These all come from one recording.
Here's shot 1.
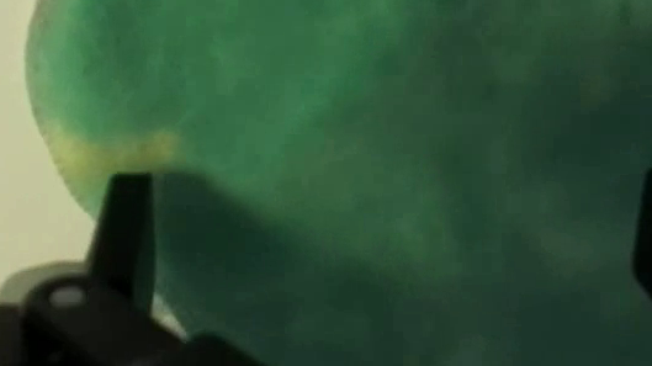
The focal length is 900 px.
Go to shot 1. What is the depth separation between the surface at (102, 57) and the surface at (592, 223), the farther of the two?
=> 3.1 centimeters.
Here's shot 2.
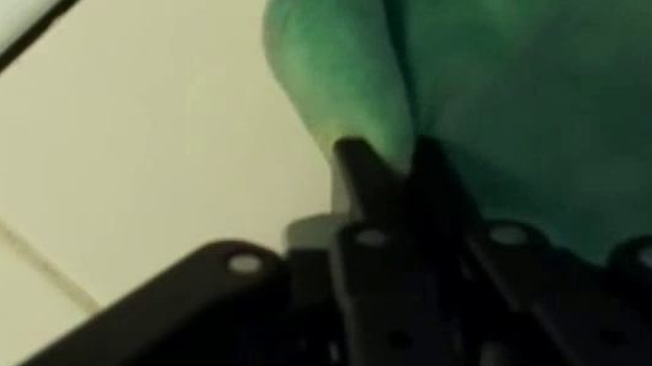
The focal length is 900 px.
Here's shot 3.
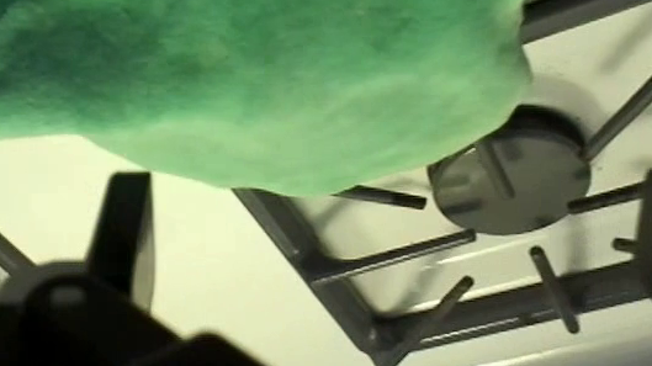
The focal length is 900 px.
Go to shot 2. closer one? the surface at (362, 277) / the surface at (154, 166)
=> The surface at (362, 277) sits closer.
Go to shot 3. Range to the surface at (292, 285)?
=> Roughly 55.7 centimeters from the viewpoint.
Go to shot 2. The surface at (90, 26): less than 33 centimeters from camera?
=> Yes.
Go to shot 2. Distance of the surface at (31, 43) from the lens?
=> It's roughly 17.1 centimeters from the lens.
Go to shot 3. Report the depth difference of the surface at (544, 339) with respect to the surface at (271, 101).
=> By about 32.3 centimeters.
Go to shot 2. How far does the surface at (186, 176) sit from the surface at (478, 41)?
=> Estimated: 6.4 centimeters.
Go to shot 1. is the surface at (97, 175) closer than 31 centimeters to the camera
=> Yes.
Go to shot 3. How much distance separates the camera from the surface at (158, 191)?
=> I'd estimate 49.4 centimeters.
